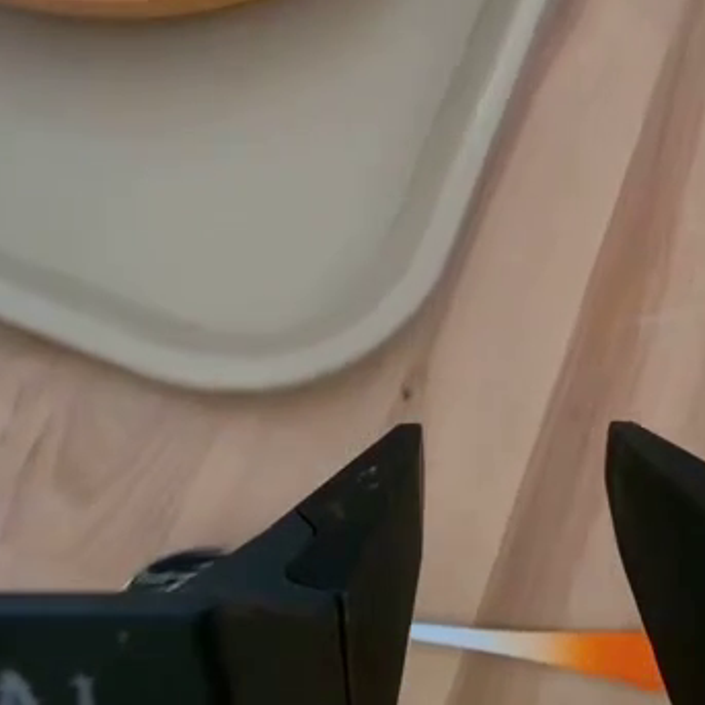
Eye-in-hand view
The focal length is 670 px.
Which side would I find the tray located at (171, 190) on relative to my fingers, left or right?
left
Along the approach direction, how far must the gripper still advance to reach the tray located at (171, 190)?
approximately 5.0in
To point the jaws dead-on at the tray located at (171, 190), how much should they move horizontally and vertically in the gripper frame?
4.0in left; 1.1in up
